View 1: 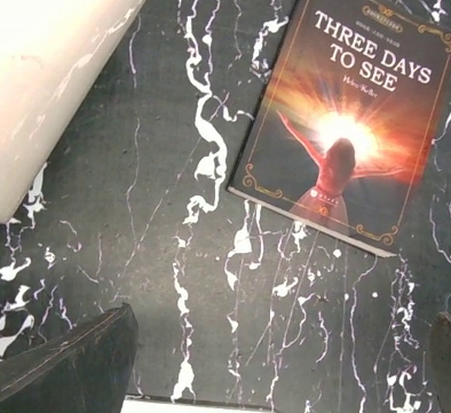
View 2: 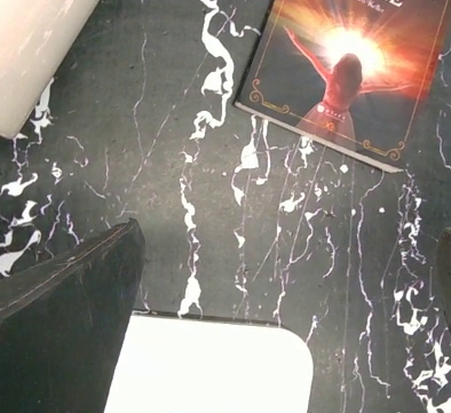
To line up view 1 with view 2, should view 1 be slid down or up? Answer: up
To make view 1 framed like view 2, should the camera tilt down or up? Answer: down
